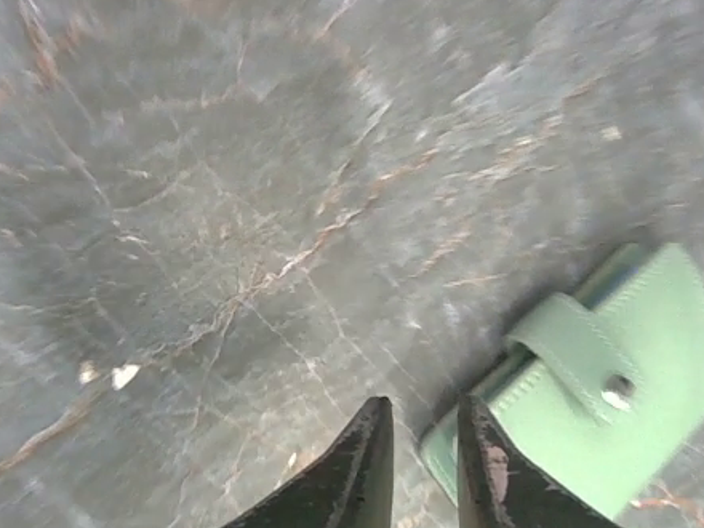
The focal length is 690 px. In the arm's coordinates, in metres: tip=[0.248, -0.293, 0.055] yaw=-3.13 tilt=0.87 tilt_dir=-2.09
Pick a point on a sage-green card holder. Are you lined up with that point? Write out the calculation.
Sage-green card holder: at (602, 389)
Spot straight below the gripper: (336, 373)
Error right in the image ≈ 0.074 m
Error up in the image ≈ -0.010 m
Image right, in the arm's axes = (cos(yaw), sin(yaw)) = (cos(-3.13), sin(-3.13)) = (-1.000, -0.012)
Image up, in the arm's axes = (-sin(yaw), cos(yaw)) = (0.012, -1.000)
Move = error right × image right + error up × image up = 0.074 × (-1.000, -0.012) + (-0.010) × (0.012, -1.000) = (-0.074, 0.009) m
New position = tip + move = (0.248, -0.293) + (-0.074, 0.009) = (0.174, -0.284) m
Distance to move = √((-0.074)² + 0.009²) = 0.075 m
Lined up (within 0.02 m)? 0.075 ≥ 0.02, so no
